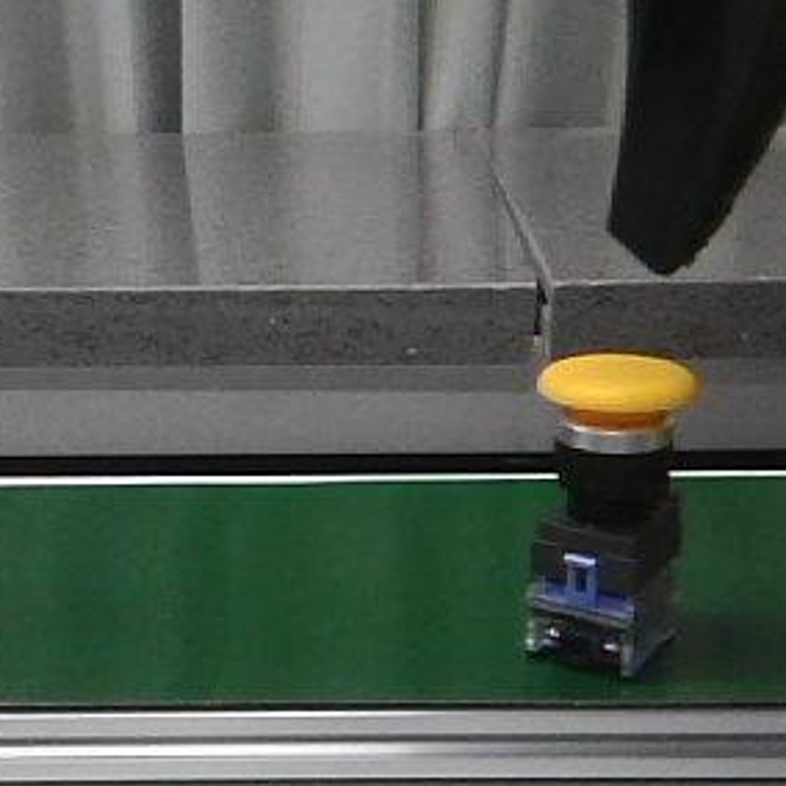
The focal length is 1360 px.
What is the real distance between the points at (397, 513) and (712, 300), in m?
0.27
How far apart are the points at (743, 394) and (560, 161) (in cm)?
65.7
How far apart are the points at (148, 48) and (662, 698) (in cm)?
106.6
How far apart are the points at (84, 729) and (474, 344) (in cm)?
36.0
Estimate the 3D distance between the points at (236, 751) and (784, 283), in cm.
41.3
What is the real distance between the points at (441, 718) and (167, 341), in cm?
36.4
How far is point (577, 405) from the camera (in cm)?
32.7
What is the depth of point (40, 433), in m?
0.69
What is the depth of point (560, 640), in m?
0.35
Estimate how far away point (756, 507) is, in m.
0.44
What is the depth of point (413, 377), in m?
0.68
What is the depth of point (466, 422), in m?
0.68
